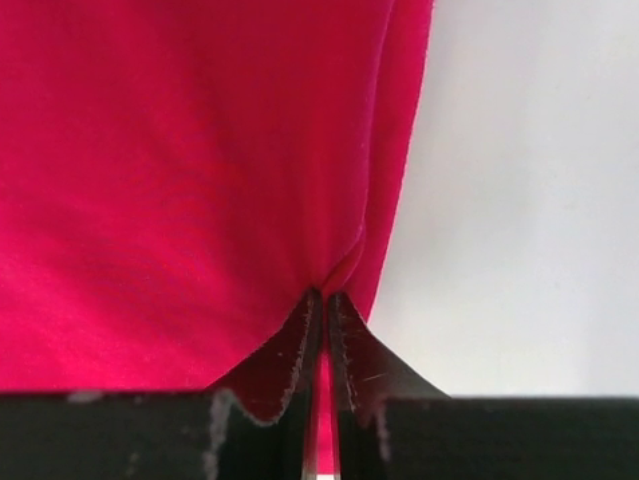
**Question:** From this vantage point, how far off is the spot at x=574, y=59 in inches?
**Answer:** 4.8 inches.

**Question:** How much is the distance from the spot at x=181, y=86 to the spot at x=584, y=82 in inches?
**Answer:** 3.8 inches.

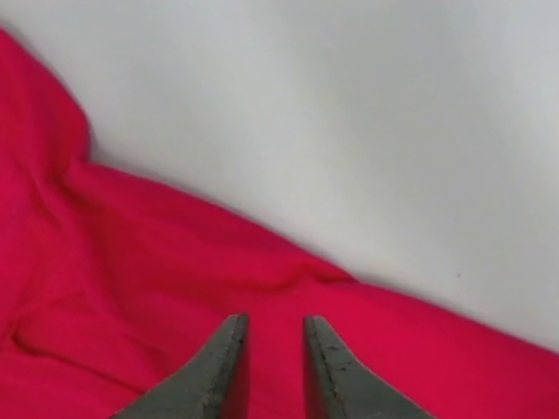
**Question:** From this vantage point, how far off is the spot at x=220, y=140 in inches?
**Answer:** 15.9 inches.

**Question:** How much is the distance from the spot at x=409, y=138 to the spot at x=186, y=277 in inches?
**Answer:** 6.7 inches.

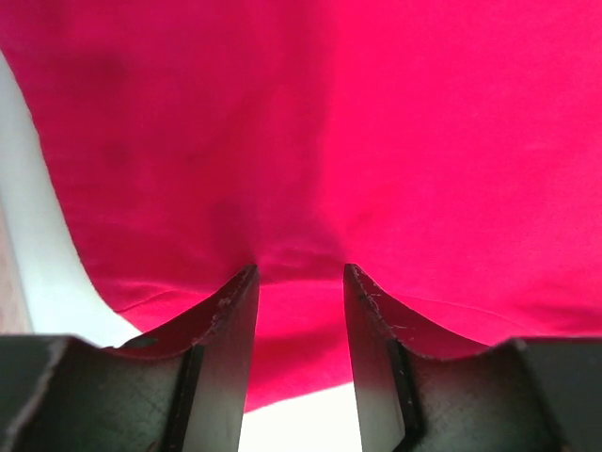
**Question:** From this vantage point, how far off is the spot at x=322, y=250 in inches?
**Answer:** 5.9 inches.

**Question:** How much is the distance from the spot at x=222, y=359 to the spot at x=445, y=230 in inches?
**Answer:** 4.5 inches.

